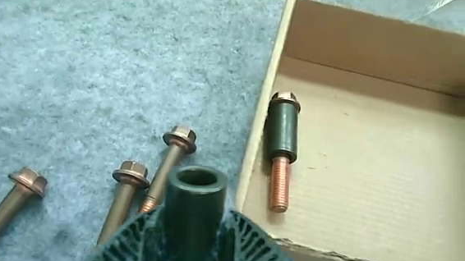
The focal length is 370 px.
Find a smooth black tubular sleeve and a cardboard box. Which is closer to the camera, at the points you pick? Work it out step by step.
Smooth black tubular sleeve: at (191, 212), depth ≈ 10.3 cm
Cardboard box: at (372, 223), depth ≈ 20.6 cm
Depths: 10.3 < 20.6
Answer: smooth black tubular sleeve
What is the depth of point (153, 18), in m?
0.283
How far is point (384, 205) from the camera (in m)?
0.213
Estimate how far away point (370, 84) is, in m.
0.261
